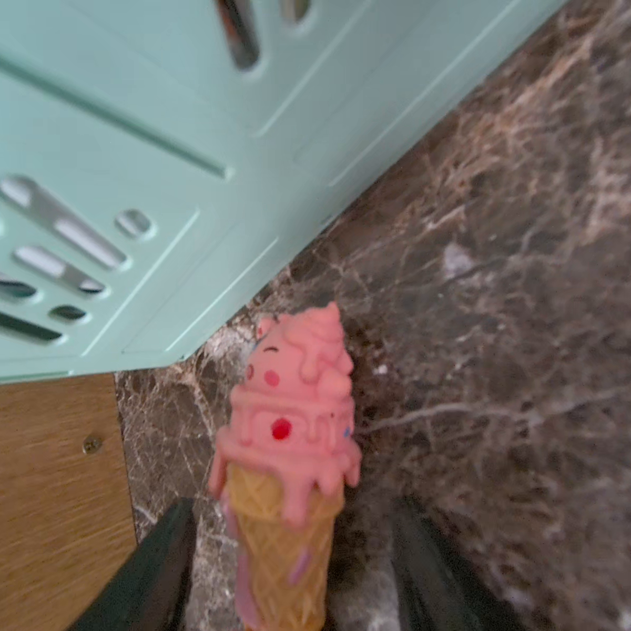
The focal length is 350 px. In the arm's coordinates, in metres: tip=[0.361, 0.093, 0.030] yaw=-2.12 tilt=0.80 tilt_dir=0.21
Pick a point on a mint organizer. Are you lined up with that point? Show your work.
Mint organizer: at (35, 192)
Spot straight below the gripper: (294, 518)
Offset right in the image ~ -0.010 m
Offset up in the image ~ 0.066 m
Image right, in the arm's axes = (cos(yaw), sin(yaw)) = (cos(-2.12), sin(-2.12)) = (-0.522, -0.853)
Image up, in the arm's axes = (-sin(yaw), cos(yaw)) = (0.853, -0.522)
Move = offset right * image right + offset up * image up = -0.010 * (-0.522, -0.853) + 0.066 * (0.853, -0.522) = (0.062, -0.026) m
Goal = tip + move = (0.361, 0.093) + (0.062, -0.026) = (0.423, 0.067) m
Length of the move = sqrt(0.062**2 + (-0.026)**2) = 0.067 m
Lined up (within 0.02 m)? 0.067 >= 0.02, so no
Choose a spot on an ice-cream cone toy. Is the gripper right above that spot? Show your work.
Ice-cream cone toy: at (281, 438)
Spot straight below the gripper: (294, 518)
Offset right in the image ~ 0.006 m, after correcting for the viewing angle (in raw pixels, the point is left of the landing spot)
Offset up in the image ~ 0.024 m
Image right, in the arm's axes = (cos(yaw), sin(yaw)) = (cos(-2.12), sin(-2.12)) = (-0.522, -0.853)
Image up, in the arm's axes = (-sin(yaw), cos(yaw)) = (0.853, -0.522)
Move = offset right * image right + offset up * image up = 0.006 * (-0.522, -0.853) + 0.024 * (0.853, -0.522) = (0.017, -0.018) m
Goal = tip + move = (0.361, 0.093) + (0.017, -0.018) = (0.378, 0.075) m
Length of the move = sqrt(0.017**2 + (-0.018)**2) = 0.025 m
Lined up (within 0.02 m)? 0.025 >= 0.02, so no
